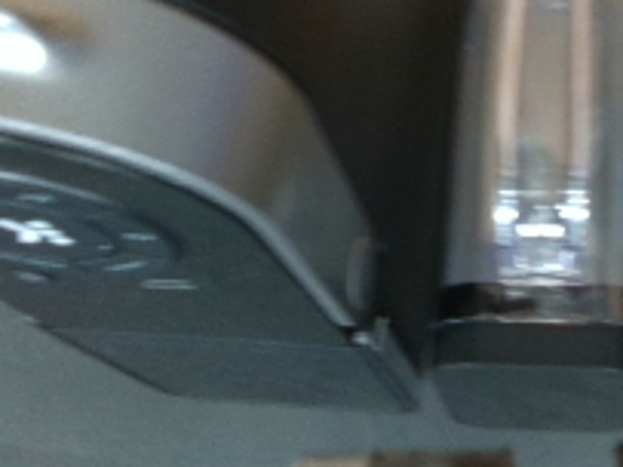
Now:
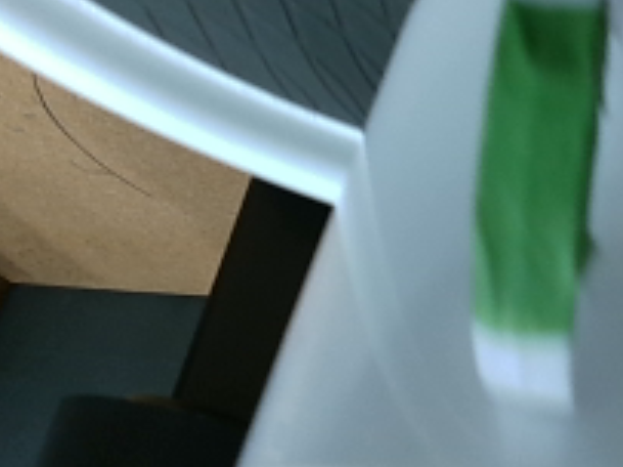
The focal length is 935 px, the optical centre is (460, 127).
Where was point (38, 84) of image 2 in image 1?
out of view
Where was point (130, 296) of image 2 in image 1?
out of view
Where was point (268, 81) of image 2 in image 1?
out of view
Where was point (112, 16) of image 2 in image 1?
out of view
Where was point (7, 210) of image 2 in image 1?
out of view
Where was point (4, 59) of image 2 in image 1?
out of view
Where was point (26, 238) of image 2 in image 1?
out of view
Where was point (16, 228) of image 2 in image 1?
out of view
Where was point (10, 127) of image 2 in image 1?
out of view
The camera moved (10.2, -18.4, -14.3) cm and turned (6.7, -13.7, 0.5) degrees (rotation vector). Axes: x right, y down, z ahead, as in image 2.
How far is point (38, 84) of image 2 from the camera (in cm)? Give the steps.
Same point in image 1: out of view, so can't triangulate
Depth by eye ~ 60.1 cm
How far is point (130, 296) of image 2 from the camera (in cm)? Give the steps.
Same point in image 1: out of view, so can't triangulate
Depth by eye ~ 93.2 cm
